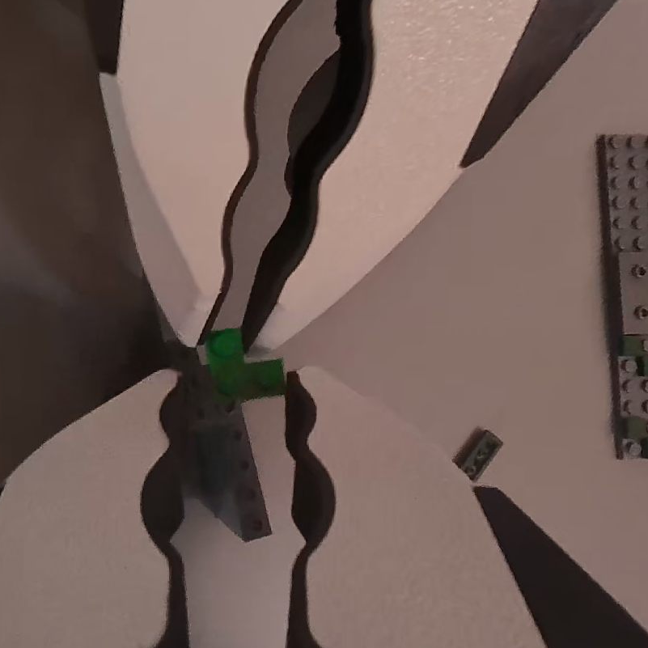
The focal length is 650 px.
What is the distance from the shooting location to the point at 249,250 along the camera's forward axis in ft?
0.802

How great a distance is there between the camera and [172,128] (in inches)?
4.33

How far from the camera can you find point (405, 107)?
119 millimetres

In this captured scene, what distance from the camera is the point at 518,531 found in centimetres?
8.8

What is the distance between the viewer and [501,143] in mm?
280

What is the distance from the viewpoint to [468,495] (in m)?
0.094

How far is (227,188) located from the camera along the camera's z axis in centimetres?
11.7
